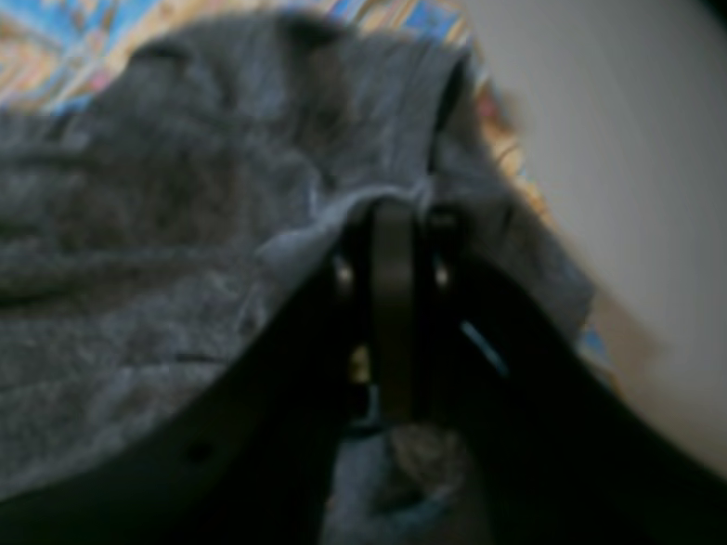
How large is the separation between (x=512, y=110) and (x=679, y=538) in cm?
27.6

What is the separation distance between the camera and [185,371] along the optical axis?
0.215 meters

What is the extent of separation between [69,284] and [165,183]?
5.7 centimetres

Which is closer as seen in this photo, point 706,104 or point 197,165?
point 197,165

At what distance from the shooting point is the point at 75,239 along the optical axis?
0.221 metres

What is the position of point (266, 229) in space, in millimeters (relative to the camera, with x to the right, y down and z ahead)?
(-43, -19, 235)

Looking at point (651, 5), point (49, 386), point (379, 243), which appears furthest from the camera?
point (651, 5)

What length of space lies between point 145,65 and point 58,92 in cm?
5.8

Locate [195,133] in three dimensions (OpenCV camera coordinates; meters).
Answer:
(-0.075, -0.063, 0.237)

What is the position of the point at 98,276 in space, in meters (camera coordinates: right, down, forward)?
(-0.109, 0.001, 0.222)

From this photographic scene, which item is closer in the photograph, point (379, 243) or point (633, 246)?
point (379, 243)

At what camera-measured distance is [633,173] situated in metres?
0.282

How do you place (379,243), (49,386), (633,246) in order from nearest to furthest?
(379,243)
(49,386)
(633,246)

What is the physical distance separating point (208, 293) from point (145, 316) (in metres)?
0.026

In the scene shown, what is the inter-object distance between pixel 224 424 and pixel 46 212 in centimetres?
19.4

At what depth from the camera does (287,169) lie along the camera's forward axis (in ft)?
0.768

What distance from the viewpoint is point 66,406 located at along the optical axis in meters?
0.198

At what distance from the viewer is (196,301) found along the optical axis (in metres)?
0.227

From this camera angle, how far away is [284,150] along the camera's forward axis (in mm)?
236

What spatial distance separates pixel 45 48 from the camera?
273 mm

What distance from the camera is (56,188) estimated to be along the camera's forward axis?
217 mm

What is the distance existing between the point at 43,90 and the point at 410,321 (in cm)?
26.1

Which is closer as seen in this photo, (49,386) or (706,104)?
(49,386)
